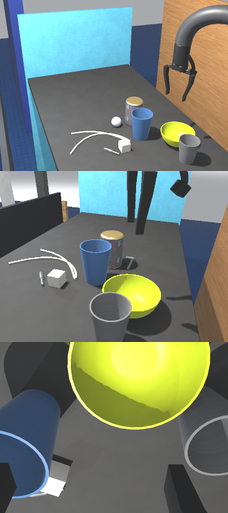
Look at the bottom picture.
- Is the fingertip distance to the block at <56, 478> shorter than 50cm? Yes or no?
- Yes
- tcp to the cup at <33, 430> along the approach axis, how far
Use centimeters. Tell me briefly.
- 10.3cm forward.
- Should the TCP slide left or right to align with the cup at <33, 430>? Answer in a sentence.
- It's left for the cup at <33, 430>.
